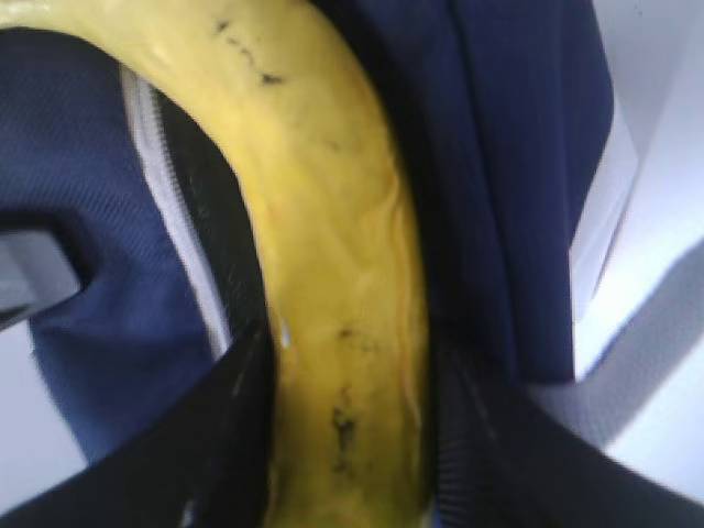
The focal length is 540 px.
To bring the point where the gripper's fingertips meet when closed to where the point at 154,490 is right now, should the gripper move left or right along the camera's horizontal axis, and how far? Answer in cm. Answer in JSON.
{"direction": "left", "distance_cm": 2.2}

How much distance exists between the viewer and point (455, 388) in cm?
9.2

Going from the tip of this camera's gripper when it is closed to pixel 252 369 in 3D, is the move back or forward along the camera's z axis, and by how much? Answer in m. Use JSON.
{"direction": "back", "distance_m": 0.026}

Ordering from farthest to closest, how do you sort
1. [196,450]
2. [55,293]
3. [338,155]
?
[55,293] → [338,155] → [196,450]

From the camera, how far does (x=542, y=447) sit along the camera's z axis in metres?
0.07

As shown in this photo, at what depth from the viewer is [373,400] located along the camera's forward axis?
0.312 ft

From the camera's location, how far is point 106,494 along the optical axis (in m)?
0.06

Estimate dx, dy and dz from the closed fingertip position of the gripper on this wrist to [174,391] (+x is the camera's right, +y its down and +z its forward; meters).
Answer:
(-0.055, 0.020, 0.047)

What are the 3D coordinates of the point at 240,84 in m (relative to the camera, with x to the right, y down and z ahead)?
(-0.019, -0.027, 0.092)

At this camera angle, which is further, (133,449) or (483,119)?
(483,119)

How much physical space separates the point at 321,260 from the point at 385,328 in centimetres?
1.7

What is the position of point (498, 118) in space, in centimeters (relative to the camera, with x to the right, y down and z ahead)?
(2.7, -2.3, 10.1)

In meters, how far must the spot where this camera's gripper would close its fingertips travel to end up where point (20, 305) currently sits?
0.10

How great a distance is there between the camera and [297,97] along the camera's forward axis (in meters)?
0.09

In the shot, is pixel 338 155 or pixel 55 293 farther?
pixel 55 293

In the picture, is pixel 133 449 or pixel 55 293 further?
pixel 55 293

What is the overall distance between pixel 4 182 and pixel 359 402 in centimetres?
11.1

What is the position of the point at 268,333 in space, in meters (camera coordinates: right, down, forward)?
(-0.017, 0.018, 0.107)

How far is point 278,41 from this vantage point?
0.298 ft

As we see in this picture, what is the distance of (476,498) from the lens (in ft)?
0.26

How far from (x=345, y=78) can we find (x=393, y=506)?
0.247ft

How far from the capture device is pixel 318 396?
95 millimetres

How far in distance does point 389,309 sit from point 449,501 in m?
0.04

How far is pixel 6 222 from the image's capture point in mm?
144

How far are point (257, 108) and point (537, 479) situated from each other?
70 mm

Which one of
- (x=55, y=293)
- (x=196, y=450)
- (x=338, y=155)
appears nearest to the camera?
(x=196, y=450)
